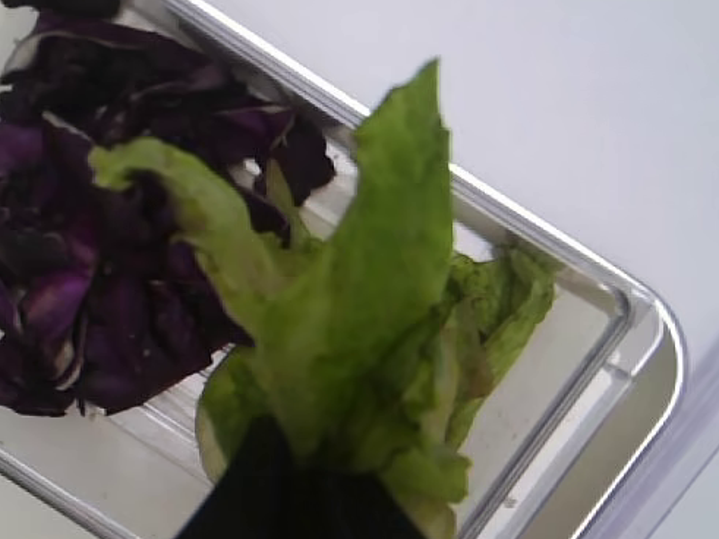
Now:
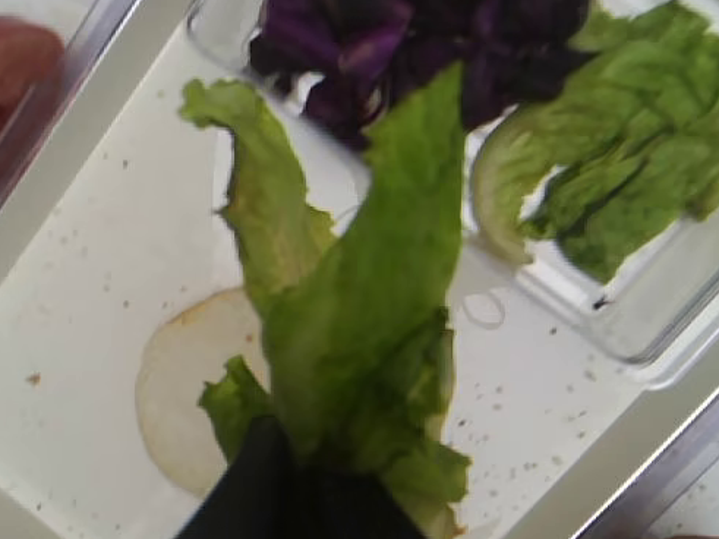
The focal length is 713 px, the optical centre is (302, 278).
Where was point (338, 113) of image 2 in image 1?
[16, 385]
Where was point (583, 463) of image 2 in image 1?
out of view
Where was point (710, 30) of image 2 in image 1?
hidden
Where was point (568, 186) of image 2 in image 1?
hidden
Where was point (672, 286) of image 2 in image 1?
hidden
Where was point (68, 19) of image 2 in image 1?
out of view
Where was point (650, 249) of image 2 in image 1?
hidden
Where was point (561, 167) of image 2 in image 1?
hidden
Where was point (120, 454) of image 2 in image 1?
out of view
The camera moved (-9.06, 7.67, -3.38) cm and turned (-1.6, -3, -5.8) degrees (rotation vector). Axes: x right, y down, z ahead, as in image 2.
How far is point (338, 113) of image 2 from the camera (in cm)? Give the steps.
Match in image 1: (16, 385)
Lens distortion: small
Corrected for the turn = (16, 385) rotated by (1.6, 3, 5.8) degrees = (51, 336)
Parallax in x = 51 - 338 = -287 px
Pixels from centre = 51 - 302 = -251 px
Depth = (focal length · move right - pixels from centre · move ahead) / parallax = (713 · (-9.06) - (-251) · (-3.38)) / (-287) = (-6459.78 - 848.38) / (-287) = -7308.16 / (-287) = 25.5 cm
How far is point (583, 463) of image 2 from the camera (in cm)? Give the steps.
Match in image 1: out of view, so can't triangulate
Estimated depth ≈ 28.6 cm
